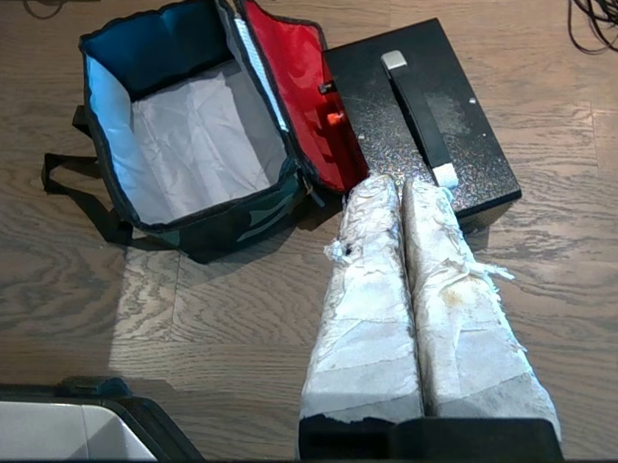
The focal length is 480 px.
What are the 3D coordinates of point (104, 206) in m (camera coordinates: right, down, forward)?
(-0.307, -0.038, 0.748)

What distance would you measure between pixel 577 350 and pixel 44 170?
82.9 centimetres

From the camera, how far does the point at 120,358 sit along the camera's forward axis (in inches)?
27.07

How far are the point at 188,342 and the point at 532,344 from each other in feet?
1.56

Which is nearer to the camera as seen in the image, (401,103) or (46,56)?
(401,103)

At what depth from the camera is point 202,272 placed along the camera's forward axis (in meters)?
0.71

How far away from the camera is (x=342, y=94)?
59.9 cm

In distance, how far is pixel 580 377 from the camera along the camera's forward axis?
620mm

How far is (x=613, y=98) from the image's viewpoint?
711 mm

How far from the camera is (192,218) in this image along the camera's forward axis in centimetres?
56.2

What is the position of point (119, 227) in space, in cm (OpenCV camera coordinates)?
(-27.9, -0.6, 73.6)

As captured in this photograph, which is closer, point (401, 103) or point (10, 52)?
point (401, 103)

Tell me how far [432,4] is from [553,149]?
12.68 inches

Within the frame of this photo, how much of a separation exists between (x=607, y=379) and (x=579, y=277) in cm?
14.1

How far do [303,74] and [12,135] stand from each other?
1.541 feet

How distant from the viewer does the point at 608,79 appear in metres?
0.72

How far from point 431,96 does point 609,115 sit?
0.34 metres

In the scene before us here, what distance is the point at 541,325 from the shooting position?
639 mm

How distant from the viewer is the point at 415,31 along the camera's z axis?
2.014ft

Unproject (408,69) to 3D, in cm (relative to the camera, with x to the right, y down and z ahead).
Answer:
(12.5, -20.5, 59.1)
